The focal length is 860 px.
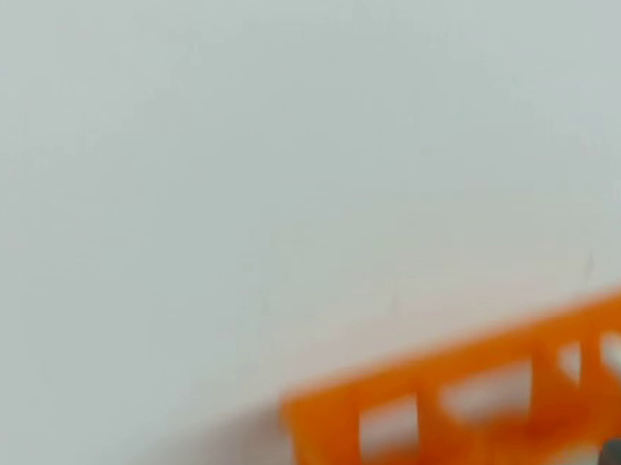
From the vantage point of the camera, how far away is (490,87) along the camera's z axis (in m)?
0.409

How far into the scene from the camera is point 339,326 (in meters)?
0.444

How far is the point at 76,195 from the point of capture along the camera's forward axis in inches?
14.36

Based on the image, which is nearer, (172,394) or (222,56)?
(222,56)

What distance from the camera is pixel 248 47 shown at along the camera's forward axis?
0.362 metres

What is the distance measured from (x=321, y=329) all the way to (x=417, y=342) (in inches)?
2.36

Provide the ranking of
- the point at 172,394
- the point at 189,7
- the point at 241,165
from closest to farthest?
the point at 189,7 → the point at 241,165 → the point at 172,394

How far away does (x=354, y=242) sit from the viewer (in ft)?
1.386

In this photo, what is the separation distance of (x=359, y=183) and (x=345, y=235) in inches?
1.07

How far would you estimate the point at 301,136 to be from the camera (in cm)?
38.7

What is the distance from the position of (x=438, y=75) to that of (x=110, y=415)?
0.225 meters

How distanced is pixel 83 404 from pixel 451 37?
24.2cm

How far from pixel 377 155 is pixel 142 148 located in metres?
0.108

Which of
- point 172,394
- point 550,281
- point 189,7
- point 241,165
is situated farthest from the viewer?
point 550,281

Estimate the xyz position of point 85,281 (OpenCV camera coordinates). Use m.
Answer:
(-0.100, 0.022, 0.383)

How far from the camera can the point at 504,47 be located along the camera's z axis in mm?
402

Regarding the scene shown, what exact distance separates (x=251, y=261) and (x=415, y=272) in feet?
0.298

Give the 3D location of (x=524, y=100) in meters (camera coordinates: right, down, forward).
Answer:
(0.102, -0.063, 0.418)

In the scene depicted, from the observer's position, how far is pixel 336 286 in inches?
16.99

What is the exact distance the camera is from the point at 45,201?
36.1 centimetres

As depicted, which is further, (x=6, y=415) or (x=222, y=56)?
(x=6, y=415)

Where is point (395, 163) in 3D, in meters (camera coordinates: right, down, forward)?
(0.040, -0.032, 0.410)

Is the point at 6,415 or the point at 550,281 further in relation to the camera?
the point at 550,281
